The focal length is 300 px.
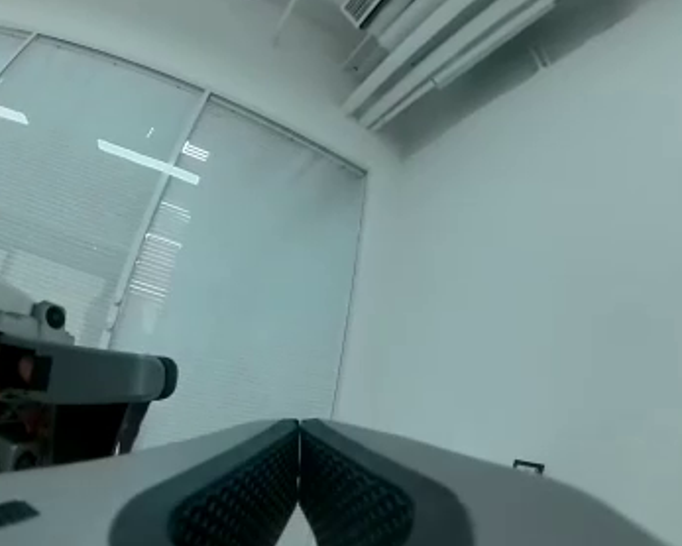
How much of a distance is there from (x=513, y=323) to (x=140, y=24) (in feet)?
8.319

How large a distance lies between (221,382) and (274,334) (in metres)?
0.331

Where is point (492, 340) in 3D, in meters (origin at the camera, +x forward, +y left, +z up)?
(1.215, -0.656, -0.286)

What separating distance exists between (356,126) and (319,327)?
1406 millimetres

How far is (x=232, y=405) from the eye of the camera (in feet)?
3.920

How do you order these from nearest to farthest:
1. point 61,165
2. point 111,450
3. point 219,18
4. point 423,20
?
point 111,450 < point 61,165 < point 423,20 < point 219,18

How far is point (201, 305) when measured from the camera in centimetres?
120.7

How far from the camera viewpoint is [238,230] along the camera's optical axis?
1.371 metres

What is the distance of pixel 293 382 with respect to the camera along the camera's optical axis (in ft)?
4.529

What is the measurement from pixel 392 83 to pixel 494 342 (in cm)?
164.3

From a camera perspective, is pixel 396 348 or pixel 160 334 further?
pixel 396 348

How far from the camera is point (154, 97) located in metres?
1.229

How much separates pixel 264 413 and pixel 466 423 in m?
0.907

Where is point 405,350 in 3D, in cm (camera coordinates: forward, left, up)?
(161.5, -36.4, -42.7)

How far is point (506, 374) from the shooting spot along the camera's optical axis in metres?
1.109

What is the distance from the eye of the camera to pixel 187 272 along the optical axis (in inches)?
47.20

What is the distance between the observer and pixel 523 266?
1.190 metres

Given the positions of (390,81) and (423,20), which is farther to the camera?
(390,81)

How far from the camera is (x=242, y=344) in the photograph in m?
1.277

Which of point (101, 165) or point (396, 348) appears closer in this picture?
point (101, 165)

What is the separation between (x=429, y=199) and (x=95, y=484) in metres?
1.950

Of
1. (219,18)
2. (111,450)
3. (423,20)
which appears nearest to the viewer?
(111,450)

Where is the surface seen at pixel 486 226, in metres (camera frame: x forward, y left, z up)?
(1.411, -0.719, 0.228)
